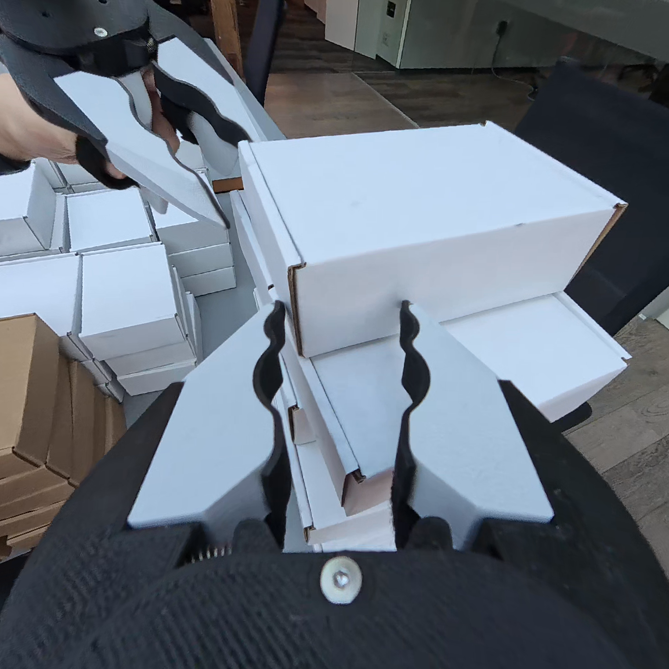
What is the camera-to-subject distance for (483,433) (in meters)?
0.076

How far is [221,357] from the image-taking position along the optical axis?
10.2 cm

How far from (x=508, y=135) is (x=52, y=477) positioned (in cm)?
46.0

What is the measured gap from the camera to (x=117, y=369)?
0.495 m

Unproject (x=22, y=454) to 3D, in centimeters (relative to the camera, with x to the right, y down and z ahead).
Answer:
(-25.6, 9.9, 30.3)

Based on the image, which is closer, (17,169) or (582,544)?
(582,544)

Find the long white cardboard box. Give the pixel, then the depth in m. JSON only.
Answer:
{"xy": [418, 231], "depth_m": 0.133}

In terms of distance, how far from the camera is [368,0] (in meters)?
3.934

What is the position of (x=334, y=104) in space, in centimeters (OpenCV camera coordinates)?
(1.8, -215.5, 331.7)

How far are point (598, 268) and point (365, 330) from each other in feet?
2.301

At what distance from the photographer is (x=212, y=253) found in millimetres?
627

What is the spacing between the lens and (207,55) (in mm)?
210

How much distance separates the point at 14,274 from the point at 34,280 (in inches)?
1.19

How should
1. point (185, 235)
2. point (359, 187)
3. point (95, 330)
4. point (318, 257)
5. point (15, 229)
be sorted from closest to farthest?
point (318, 257), point (359, 187), point (95, 330), point (15, 229), point (185, 235)

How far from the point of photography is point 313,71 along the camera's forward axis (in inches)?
152.29

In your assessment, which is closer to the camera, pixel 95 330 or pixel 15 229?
pixel 95 330

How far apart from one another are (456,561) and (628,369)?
204.6 centimetres

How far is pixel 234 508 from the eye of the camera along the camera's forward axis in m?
0.066
